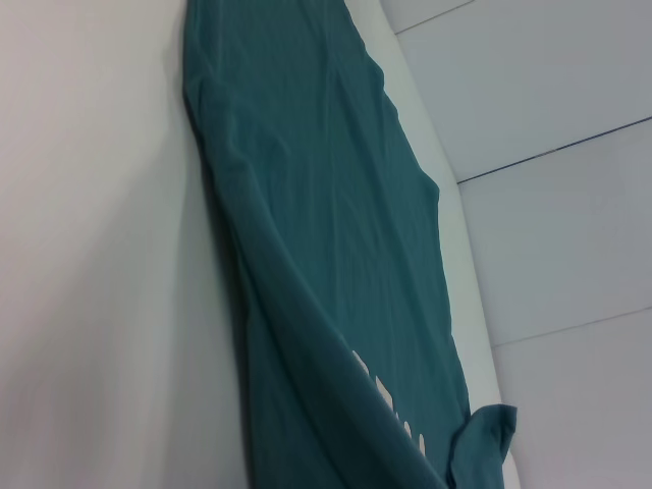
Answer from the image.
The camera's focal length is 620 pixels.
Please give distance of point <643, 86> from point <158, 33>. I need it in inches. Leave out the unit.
40.8
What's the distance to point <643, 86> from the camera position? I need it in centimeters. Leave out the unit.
108.0
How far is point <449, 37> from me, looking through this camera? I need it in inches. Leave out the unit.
39.9
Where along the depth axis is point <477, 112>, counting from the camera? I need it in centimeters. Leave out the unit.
112.9
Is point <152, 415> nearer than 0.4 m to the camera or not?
Yes
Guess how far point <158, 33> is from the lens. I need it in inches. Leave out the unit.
10.9
